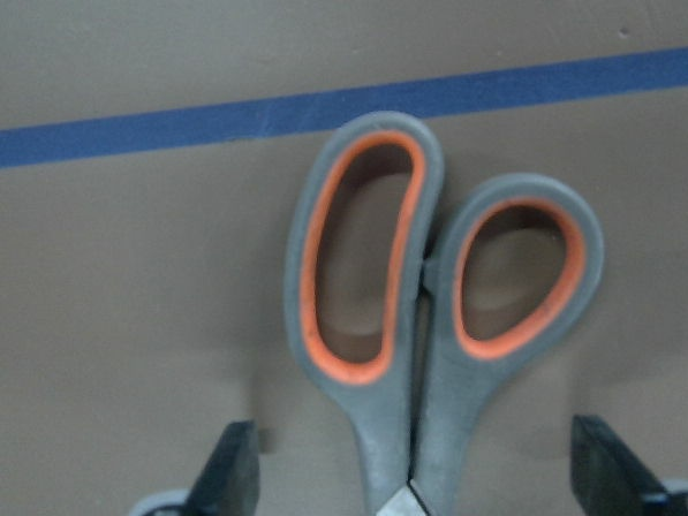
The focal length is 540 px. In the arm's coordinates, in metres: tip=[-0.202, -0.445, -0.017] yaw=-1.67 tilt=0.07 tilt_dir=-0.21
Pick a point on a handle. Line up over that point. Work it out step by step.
Handle: pixel (370, 389)
Going straight down, the gripper lands at: (411, 434)
Error right in the image ≈ -0.011 m
Error up in the image ≈ 0.020 m
Image right, in the arm's axes = (cos(yaw), sin(yaw)) = (cos(-1.67), sin(-1.67)) = (-0.099, -0.995)
Image up, in the arm's axes = (-sin(yaw), cos(yaw)) = (0.995, -0.099)
Move = error right * image right + error up * image up = -0.011 * (-0.099, -0.995) + 0.020 * (0.995, -0.099) = (0.021, 0.009) m
Goal = tip + move = (-0.202, -0.445) + (0.021, 0.009) = (-0.181, -0.436) m
Length of the move = sqrt(0.021^2 + 0.009^2) = 0.023 m
Lined up before moving (within 0.02 m)? 0.023 >= 0.02, so no
